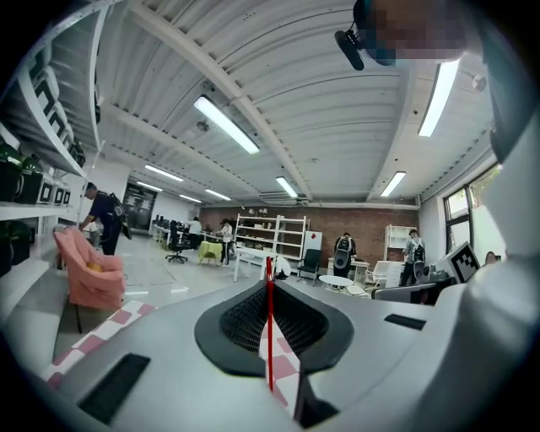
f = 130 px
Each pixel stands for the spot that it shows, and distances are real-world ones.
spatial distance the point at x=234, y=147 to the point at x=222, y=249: 2.88 m.
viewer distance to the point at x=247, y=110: 1.40 m.
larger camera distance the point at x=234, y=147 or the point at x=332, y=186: The point at x=332, y=186.
